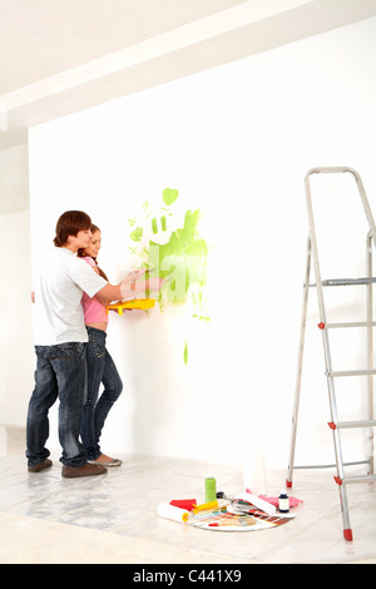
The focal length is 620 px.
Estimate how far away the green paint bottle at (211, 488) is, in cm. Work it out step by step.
Endpoints: (210, 476), (210, 502)
Real size ~ 11.2 cm
Size in pixels = 502 - 476 = 26 px
Depth = focal length * real size / size in pixels = 620 * 11.2 / 26 = 267.1 cm
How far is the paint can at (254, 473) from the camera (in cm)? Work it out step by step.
Endpoints: (255, 451), (257, 495)
Real size ~ 20.0 cm
Size in pixels = sqrt((257 - 255)**2 + (495 - 451)**2) = 44 px
Depth = focal length * real size / size in pixels = 620 * 20.0 / 44 = 281.8 cm
